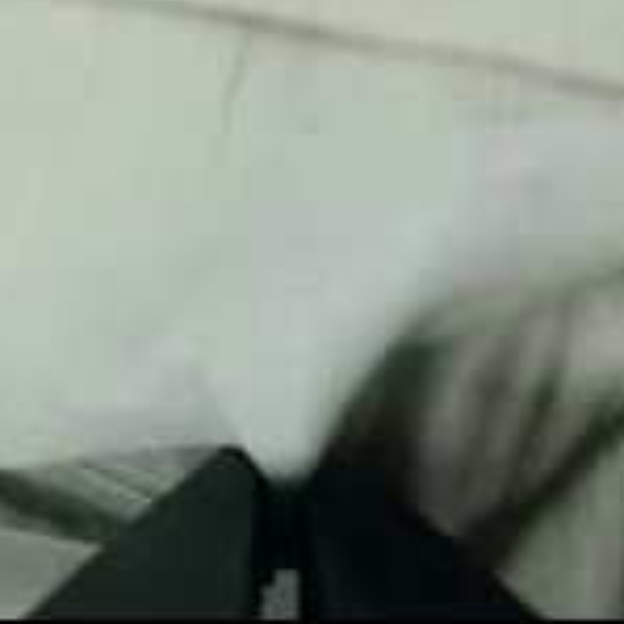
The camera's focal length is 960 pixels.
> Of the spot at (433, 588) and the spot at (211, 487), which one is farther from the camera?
The spot at (211, 487).
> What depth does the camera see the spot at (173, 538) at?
~11.6 centimeters.
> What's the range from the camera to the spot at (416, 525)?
~12.4 centimeters.
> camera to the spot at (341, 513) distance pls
~12.7 centimeters.
